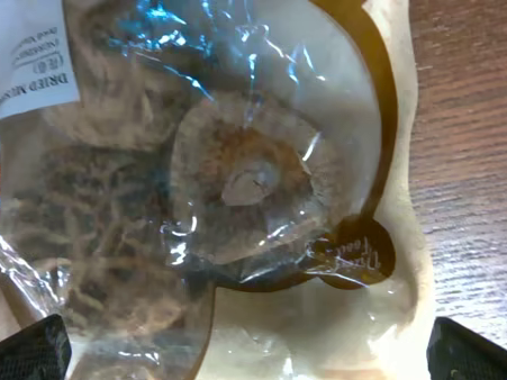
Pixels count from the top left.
the white label @ 7,32 less than 7.1 inches from the end effector fingertips
True or false? true
